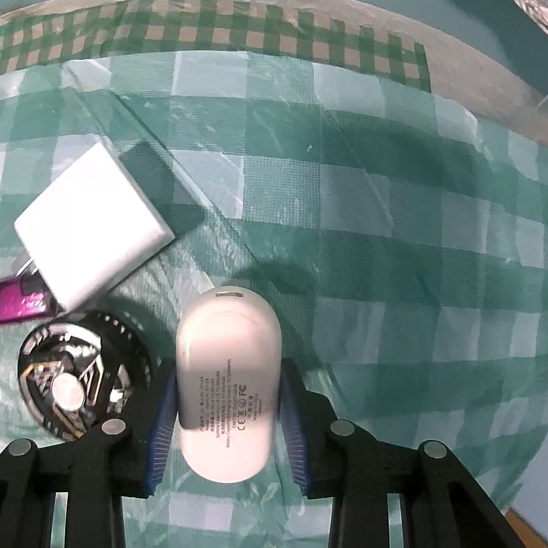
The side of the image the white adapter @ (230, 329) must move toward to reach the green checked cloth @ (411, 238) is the right.
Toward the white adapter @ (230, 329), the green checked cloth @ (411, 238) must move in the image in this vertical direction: down.
